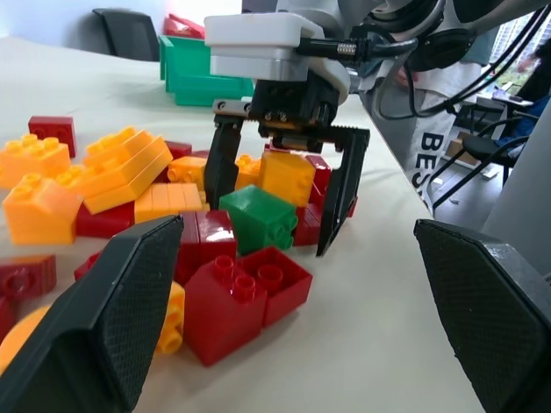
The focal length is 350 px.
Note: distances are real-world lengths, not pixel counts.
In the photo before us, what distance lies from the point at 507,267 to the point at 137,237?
77 mm

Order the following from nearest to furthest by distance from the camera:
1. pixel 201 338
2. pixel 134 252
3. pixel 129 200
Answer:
pixel 134 252 < pixel 201 338 < pixel 129 200

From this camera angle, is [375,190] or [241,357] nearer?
[241,357]

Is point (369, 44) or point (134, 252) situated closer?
point (134, 252)

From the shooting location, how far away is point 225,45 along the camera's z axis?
6.80 inches

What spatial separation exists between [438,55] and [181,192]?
0.902 ft

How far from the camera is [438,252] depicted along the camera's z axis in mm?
90

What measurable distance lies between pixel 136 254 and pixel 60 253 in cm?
15.9

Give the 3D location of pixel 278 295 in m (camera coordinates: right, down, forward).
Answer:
(0.001, 0.042, 0.165)

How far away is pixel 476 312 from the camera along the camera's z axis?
0.237 feet

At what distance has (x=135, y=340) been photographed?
7.1cm

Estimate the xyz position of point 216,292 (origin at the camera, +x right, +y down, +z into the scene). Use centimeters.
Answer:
(-2.5, 3.7, 14.9)

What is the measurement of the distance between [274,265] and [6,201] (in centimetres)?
14.9

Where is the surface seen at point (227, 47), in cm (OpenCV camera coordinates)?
(-2.4, -8.1, 17.5)

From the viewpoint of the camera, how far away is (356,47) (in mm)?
156

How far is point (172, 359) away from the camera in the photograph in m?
0.153

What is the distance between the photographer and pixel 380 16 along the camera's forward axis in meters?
0.281

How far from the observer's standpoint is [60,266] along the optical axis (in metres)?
0.189

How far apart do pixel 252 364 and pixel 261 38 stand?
153 millimetres

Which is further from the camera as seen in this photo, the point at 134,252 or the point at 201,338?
the point at 201,338

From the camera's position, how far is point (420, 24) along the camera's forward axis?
0.294m

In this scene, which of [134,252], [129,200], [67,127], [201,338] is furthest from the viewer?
[67,127]

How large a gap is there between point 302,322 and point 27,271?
135 mm
